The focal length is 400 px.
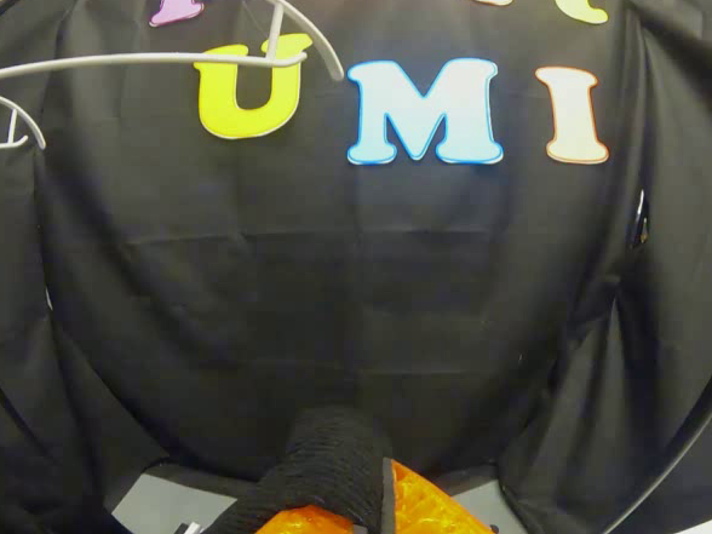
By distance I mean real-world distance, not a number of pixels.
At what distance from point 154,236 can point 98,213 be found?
19.9 centimetres

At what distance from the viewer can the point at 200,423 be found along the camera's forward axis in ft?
3.086

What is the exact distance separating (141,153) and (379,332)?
0.799 meters

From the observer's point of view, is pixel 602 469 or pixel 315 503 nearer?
pixel 315 503

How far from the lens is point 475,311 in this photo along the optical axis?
0.843m

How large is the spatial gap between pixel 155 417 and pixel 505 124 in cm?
130.1

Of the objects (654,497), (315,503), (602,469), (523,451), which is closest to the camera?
(315,503)

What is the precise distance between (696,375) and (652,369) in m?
0.125

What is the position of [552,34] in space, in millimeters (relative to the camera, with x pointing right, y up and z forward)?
(485, 698, 728)

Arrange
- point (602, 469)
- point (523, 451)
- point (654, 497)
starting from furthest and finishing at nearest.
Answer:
point (523, 451) > point (602, 469) > point (654, 497)

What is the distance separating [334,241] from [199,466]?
896 millimetres

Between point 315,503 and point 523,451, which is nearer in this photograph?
point 315,503

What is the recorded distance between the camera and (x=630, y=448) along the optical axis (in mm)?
653

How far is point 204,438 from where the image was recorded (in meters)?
0.951

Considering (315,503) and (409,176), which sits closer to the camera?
(315,503)

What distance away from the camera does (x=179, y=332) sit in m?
0.907

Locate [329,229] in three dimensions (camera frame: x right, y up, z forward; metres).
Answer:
(-0.058, 0.094, 0.849)

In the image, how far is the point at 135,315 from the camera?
93.4cm

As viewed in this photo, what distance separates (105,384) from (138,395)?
0.117 m

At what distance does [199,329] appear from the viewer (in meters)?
0.896

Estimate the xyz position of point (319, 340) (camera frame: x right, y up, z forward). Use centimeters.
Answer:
(-8.6, -19.2, 87.2)

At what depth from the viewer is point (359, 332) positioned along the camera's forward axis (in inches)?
34.01

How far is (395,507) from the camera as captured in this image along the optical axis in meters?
0.095
